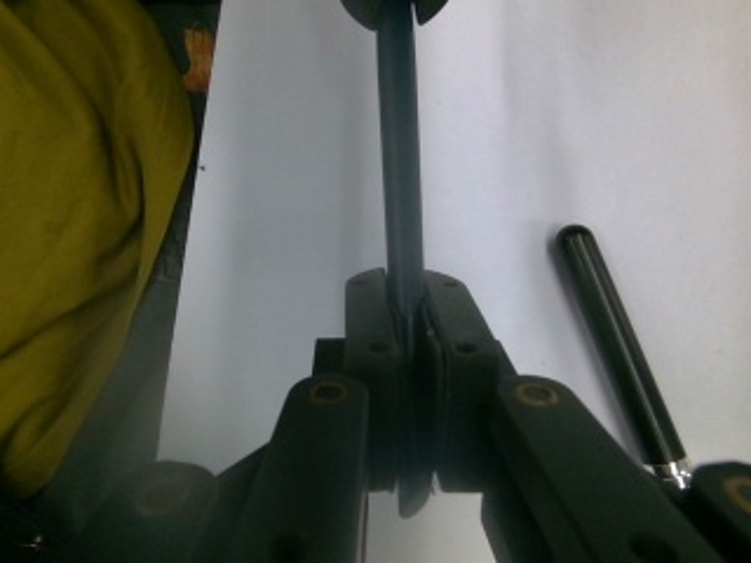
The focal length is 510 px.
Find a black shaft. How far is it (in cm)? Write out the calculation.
Position in the image: (606, 320)
Opposite edges: (567, 227), (668, 462)
Span in the image = √((668 - 567)² + (462 - 227)²) = 256 px
Actual span ≈ 7.4 cm
Depth = focal length × actual span / span in the image = 510 × 7.4 / 256 = 14.7 cm
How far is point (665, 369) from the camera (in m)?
0.158
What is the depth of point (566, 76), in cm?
17.2
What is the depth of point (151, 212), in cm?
25.8
